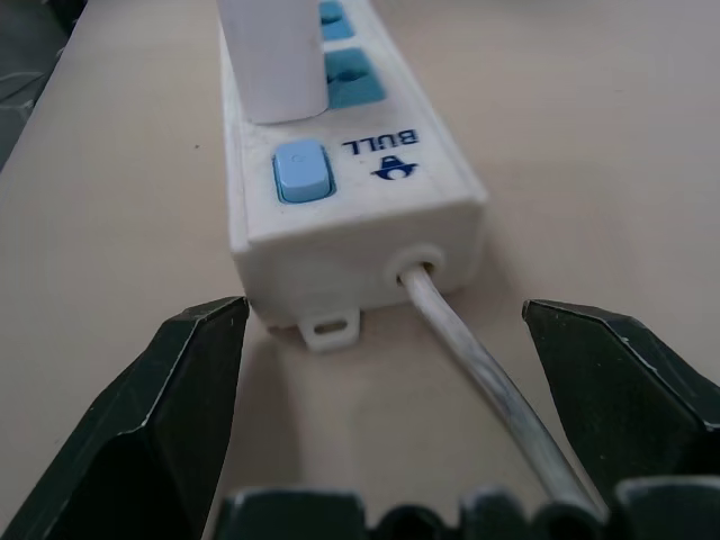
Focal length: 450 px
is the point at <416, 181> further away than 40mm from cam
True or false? True.
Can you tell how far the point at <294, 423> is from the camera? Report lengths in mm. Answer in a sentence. I'd say 101mm.
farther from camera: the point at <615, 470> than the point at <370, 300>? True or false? False.
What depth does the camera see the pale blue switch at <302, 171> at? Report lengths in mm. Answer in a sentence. The pale blue switch at <302, 171> sits about 96mm away.
